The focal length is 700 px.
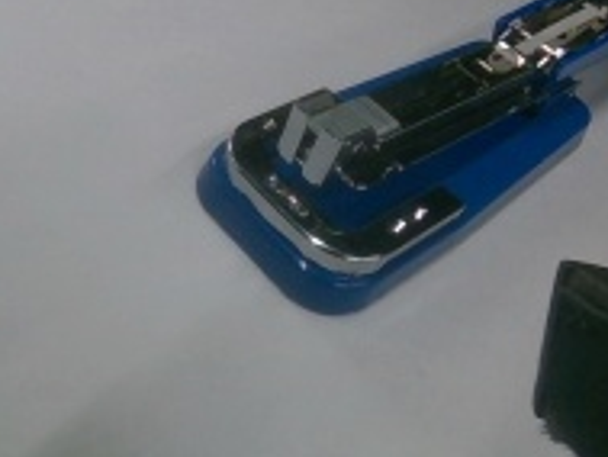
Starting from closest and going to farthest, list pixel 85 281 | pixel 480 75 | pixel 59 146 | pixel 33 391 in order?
pixel 33 391, pixel 85 281, pixel 59 146, pixel 480 75

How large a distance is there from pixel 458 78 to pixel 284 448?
11.7cm

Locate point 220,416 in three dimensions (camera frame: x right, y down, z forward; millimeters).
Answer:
(-18, 41, 150)

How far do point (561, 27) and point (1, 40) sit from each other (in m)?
0.175

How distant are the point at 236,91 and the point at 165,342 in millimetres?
97

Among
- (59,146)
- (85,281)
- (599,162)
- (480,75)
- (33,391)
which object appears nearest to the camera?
(33,391)

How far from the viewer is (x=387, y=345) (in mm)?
177

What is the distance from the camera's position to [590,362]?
83mm

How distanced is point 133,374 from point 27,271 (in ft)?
0.120

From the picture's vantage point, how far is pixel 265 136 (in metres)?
0.186

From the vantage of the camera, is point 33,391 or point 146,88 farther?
point 146,88

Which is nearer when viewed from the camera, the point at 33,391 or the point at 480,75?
the point at 33,391

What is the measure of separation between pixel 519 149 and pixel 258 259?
93mm

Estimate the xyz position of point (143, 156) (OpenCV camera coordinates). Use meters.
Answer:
(-0.045, -0.020, 0.193)

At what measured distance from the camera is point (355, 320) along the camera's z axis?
17.9 cm

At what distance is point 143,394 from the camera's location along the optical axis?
147 mm

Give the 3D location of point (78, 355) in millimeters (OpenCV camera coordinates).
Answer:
(-50, 28, 148)

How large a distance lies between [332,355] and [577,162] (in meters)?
0.124

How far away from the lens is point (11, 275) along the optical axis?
156 millimetres

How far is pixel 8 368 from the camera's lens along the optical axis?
0.141m

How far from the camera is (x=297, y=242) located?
0.173 meters

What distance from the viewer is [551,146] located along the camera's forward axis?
234mm
